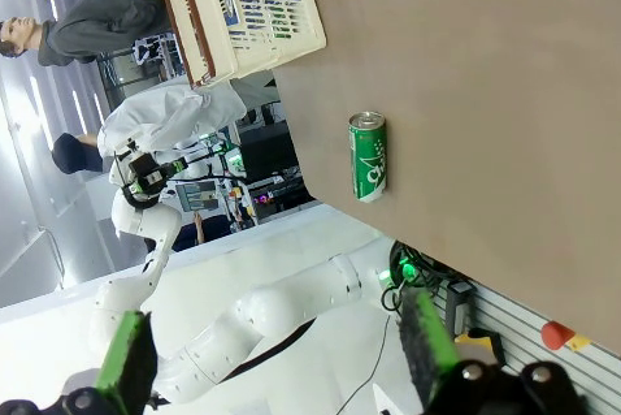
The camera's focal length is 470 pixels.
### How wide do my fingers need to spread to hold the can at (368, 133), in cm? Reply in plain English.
About 5.0 cm across.

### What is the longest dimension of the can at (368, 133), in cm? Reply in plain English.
Probably 13.7 cm.

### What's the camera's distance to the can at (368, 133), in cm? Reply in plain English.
That's 64.8 cm.

